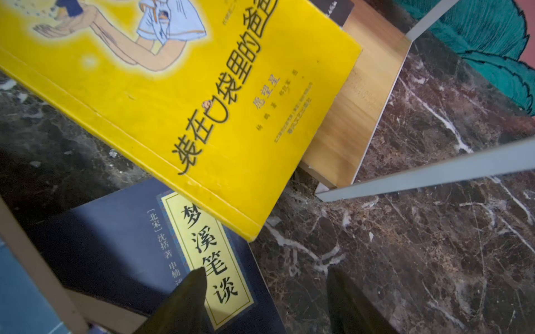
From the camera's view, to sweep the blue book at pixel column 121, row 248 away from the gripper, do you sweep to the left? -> yes
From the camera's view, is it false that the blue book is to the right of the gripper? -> yes
